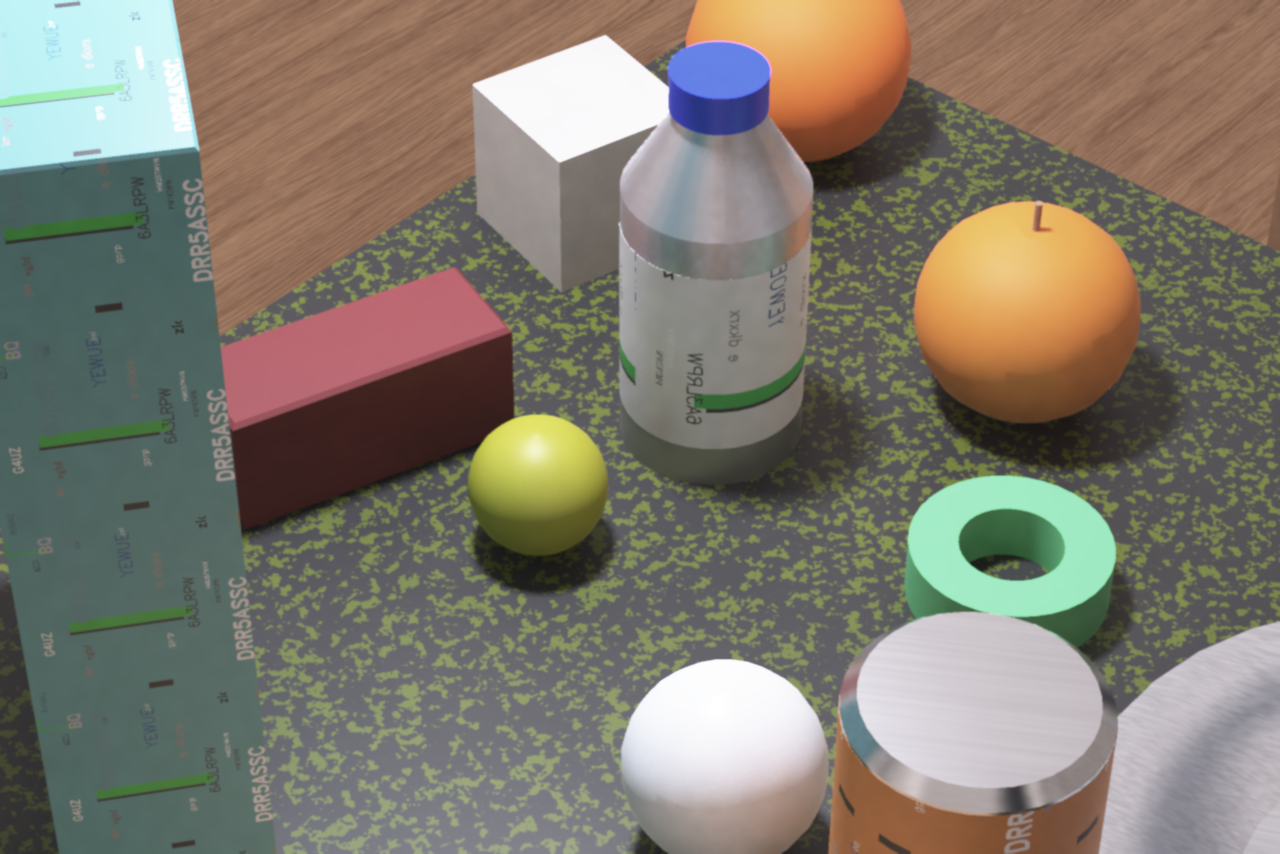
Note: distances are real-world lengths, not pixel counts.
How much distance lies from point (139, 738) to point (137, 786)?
16mm

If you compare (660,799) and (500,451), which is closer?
(660,799)

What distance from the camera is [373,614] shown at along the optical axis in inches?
35.93

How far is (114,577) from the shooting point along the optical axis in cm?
68.3

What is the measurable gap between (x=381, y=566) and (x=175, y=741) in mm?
213

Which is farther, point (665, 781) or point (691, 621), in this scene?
point (691, 621)

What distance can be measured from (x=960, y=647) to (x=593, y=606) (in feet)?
0.678

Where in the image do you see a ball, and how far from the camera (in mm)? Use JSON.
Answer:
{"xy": [724, 761], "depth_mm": 800}

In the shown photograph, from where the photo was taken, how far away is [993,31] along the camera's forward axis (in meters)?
2.800

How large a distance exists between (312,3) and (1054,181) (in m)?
1.832

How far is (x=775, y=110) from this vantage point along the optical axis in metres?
1.048

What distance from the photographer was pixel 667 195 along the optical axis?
0.898 meters

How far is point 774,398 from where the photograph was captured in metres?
0.943

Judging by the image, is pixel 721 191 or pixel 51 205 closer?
pixel 51 205

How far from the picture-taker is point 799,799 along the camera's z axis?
2.653ft

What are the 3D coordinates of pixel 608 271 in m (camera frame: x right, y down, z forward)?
(-0.011, -0.053, 1.040)

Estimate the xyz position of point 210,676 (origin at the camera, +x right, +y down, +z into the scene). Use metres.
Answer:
(-0.100, 0.058, 0.709)

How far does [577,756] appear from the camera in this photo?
0.869m
